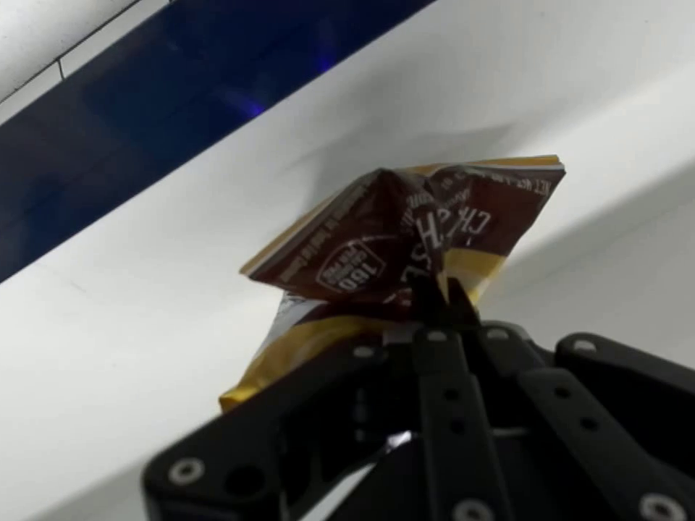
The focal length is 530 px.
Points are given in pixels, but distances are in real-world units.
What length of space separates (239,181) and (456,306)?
0.299 ft

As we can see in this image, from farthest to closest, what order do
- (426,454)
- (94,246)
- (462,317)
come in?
(94,246) > (462,317) > (426,454)

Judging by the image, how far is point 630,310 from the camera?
0.558 metres

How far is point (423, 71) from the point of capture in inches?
7.11

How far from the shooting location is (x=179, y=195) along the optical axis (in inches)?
7.21

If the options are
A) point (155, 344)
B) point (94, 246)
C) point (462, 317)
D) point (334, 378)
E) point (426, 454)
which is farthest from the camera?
point (155, 344)

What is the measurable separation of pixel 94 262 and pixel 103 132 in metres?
0.048

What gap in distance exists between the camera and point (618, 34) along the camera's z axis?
0.210 metres

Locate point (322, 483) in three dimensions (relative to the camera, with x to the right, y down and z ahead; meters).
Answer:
(-0.005, 0.046, 0.110)

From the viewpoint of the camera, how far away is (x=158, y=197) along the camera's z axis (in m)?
0.180

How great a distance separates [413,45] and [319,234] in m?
0.069

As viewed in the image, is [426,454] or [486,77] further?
[486,77]

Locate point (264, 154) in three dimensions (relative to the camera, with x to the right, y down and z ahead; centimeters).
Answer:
(-2.9, -3.7, 18.4)

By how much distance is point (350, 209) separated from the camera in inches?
6.18

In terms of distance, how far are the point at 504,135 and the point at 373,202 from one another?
10.9 centimetres

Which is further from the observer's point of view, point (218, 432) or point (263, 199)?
point (263, 199)

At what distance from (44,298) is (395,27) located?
0.162 metres

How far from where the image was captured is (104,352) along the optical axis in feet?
0.832

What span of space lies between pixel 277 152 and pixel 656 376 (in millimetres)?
132

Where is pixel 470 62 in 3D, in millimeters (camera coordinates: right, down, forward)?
(43, -70, 186)

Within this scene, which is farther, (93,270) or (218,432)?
(93,270)

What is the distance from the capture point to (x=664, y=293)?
550mm

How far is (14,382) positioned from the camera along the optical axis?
24.4cm
